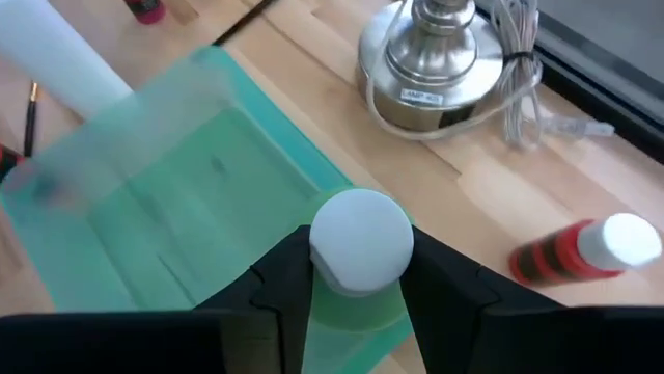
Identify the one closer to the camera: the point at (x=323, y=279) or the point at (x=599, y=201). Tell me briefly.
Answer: the point at (x=323, y=279)
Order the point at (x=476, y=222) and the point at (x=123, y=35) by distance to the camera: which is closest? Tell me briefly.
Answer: the point at (x=476, y=222)
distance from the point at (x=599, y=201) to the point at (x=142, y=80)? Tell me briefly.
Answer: Close to 43.5 cm.
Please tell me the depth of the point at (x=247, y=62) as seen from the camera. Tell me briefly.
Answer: Approximately 34.3 cm.
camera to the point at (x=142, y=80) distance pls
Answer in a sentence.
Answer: Its depth is about 34.0 cm.
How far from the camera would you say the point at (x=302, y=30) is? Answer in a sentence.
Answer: That's 35.6 cm.
